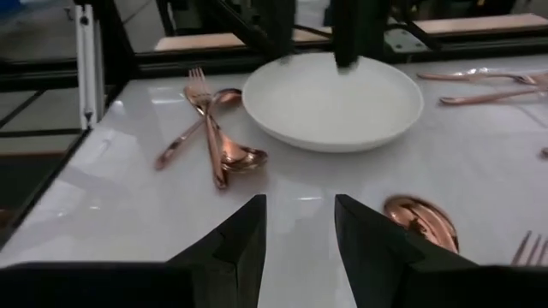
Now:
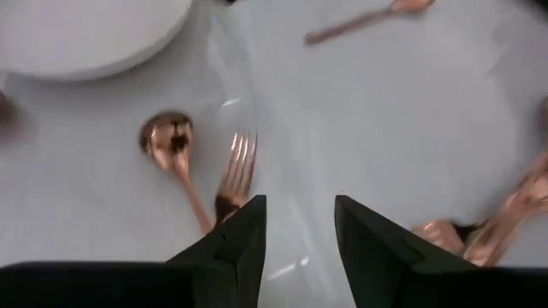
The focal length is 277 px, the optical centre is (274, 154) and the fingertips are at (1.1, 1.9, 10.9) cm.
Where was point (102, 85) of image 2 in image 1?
[326, 159]
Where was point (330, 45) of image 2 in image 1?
out of view
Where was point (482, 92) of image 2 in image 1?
out of view
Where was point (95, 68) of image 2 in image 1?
[327, 143]
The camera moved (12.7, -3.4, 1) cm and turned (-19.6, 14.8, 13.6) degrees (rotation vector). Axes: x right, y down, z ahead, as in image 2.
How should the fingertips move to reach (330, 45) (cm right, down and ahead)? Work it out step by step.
In image 1: out of view, so can't triangulate
Estimated depth: about 27.2 cm
Right of the camera = (x - centre x) * depth / focal length = (330 - 274) * 27.2 / 277 = 5.5 cm
Down from the camera = (y - centre y) * depth / focal length = (45 - 154) * 27.2 / 277 = -10.7 cm
From the fingertips = (right, down, depth) - fingertips = (5.5, -10.7, 27.2) - (1.1, 1.9, 10.9) = (4.4, -12.6, 16.3) cm
Between the fingers? no
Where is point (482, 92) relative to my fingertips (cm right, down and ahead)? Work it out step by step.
In image 1: out of view, so can't triangulate
Estimated depth: about 24.9 cm
Right of the camera: about 18.9 cm
Down from the camera: about -5.7 cm
From the fingertips = (right, down, depth) - fingertips = (18.9, -5.7, 24.9) - (1.1, 1.9, 10.9) = (17.8, -7.6, 14.0) cm
Between the fingers? no
